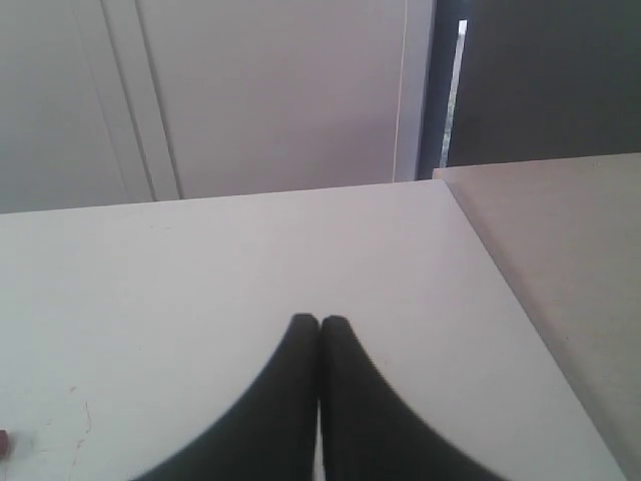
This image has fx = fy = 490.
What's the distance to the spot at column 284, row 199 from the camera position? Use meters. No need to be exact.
That's 0.73 m.
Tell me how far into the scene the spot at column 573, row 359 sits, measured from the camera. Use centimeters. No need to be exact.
50 cm or so.
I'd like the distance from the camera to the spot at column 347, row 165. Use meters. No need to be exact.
I'd say 1.13 m.
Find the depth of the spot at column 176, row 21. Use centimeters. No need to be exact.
It's about 92 cm away.
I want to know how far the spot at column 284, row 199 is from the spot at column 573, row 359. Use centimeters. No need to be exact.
About 42 cm apart.
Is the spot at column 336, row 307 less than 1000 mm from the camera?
Yes
